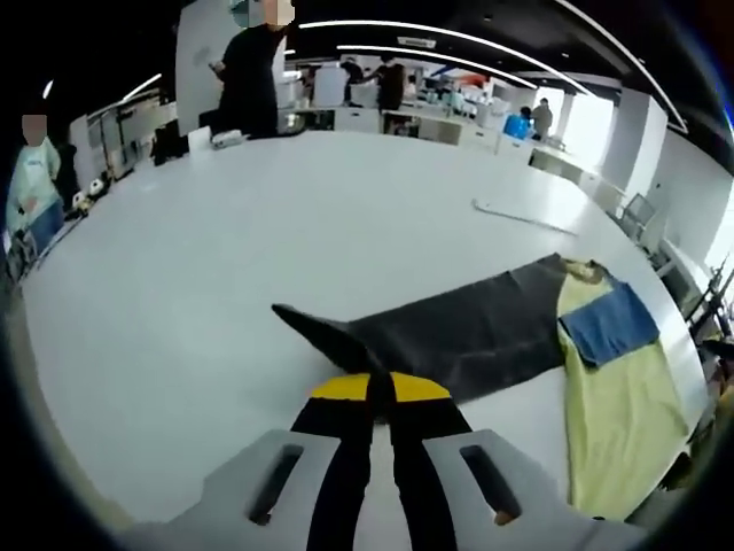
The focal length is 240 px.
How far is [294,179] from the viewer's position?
47.8cm

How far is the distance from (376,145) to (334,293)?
64.8 cm

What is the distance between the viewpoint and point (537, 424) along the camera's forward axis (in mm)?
146

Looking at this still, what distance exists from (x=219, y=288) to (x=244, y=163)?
1.597 feet

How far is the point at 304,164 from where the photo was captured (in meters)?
0.548

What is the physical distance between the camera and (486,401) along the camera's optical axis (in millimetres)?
168

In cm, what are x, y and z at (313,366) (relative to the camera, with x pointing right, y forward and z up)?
(-5.8, 20.4, -8.4)

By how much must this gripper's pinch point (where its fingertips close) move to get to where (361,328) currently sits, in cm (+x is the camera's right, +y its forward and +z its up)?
(-1.2, 9.0, 0.1)

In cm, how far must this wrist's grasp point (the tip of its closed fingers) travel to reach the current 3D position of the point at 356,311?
12.1

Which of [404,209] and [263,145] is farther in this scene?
[263,145]

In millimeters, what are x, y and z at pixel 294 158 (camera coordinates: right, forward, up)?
(-228, 585, 309)

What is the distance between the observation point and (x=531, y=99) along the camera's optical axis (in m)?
4.005

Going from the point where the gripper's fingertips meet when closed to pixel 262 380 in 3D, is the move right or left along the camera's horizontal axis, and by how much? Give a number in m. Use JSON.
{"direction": "left", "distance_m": 0.101}

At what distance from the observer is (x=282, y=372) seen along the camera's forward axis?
0.195m

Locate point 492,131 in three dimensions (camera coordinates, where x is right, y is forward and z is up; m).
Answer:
(1.095, 1.864, 1.353)

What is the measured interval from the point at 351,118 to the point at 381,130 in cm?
30.7

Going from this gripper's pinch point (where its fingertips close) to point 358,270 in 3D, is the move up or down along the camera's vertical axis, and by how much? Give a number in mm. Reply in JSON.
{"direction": "up", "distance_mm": 54}

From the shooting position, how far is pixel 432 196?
45.8cm

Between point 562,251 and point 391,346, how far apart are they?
0.400 metres

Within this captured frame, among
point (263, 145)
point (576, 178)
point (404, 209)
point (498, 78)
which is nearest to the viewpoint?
point (404, 209)

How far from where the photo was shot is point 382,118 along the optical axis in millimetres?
1967

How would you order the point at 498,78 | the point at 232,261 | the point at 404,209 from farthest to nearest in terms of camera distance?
the point at 498,78 > the point at 404,209 > the point at 232,261

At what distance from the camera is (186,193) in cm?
44.6

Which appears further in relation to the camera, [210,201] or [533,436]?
[210,201]

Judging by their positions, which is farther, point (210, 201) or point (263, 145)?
point (263, 145)

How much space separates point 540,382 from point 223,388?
0.967 ft

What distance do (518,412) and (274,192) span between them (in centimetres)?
51.0
